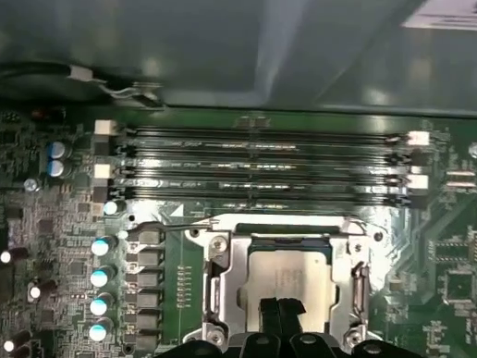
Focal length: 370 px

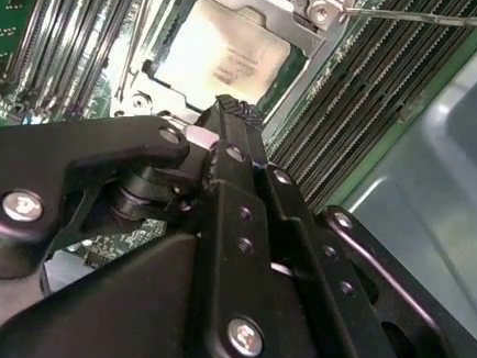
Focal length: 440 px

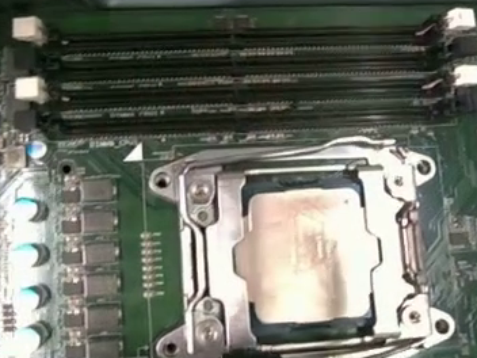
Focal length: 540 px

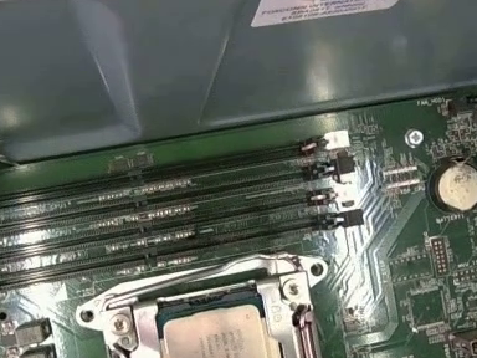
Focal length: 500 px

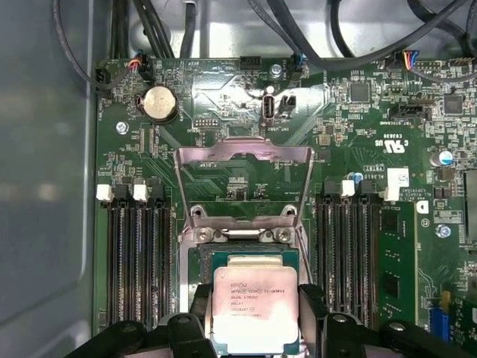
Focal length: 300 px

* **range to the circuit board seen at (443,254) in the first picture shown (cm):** 18.7
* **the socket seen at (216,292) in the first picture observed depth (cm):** 18.2
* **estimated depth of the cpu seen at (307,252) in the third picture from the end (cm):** 18.0
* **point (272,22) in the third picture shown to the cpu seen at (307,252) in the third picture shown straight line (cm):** 8.4
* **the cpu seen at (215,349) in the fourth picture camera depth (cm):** 18.6
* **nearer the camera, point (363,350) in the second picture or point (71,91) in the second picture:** point (363,350) in the second picture
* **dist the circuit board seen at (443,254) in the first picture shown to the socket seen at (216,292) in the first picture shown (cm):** 11.9
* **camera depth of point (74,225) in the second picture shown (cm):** 9.4
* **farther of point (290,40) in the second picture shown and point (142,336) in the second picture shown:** point (290,40) in the second picture shown
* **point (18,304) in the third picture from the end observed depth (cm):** 16.5
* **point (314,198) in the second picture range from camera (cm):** 22.0
